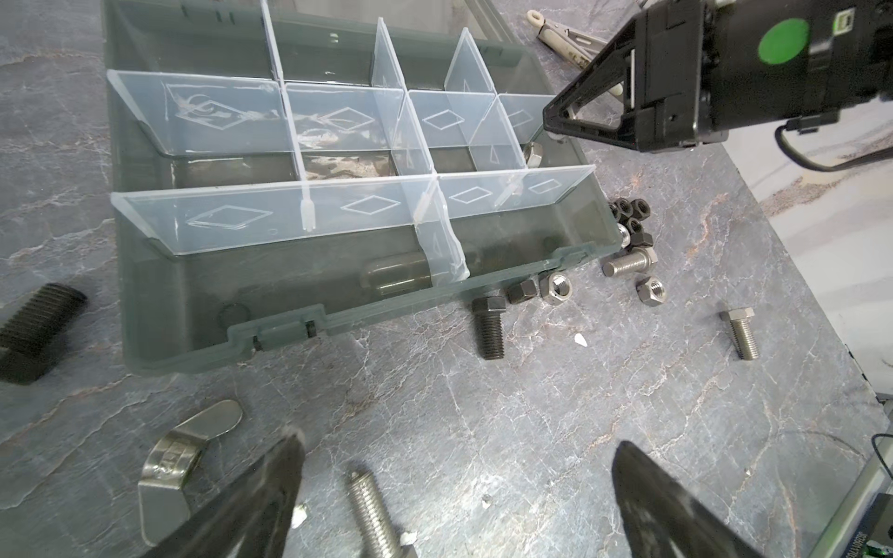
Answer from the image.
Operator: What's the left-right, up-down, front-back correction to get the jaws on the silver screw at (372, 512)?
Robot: 4.3 cm to the left, 8.9 cm down and 3.3 cm forward to reach the silver screw at (372, 512).
